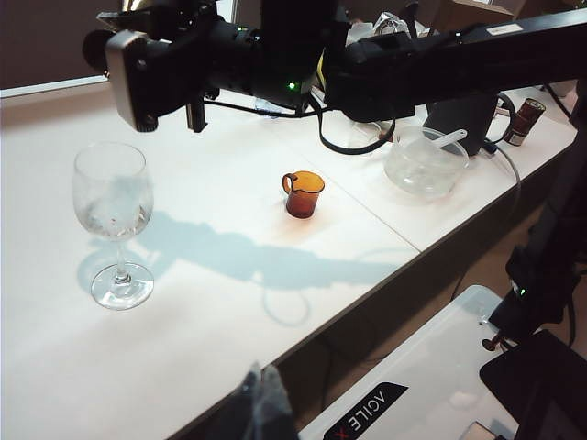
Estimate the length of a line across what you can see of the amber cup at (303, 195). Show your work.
True size ≈ 8.0 cm
Edge pixels: (303, 170), (303, 217)
Apparent size = 217 − 170 = 47 px
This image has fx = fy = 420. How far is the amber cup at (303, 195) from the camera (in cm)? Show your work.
Distance = focal length × true size / apparent size = 420 × 8.0 / 47 = 71.5 cm
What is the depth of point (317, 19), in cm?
32.4
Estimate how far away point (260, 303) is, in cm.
57.4
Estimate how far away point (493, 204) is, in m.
0.90
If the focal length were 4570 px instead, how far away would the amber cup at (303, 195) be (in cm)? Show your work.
Distance = focal length × true size / apparent size = 4570 × 8.0 / 47 = 777.9 cm
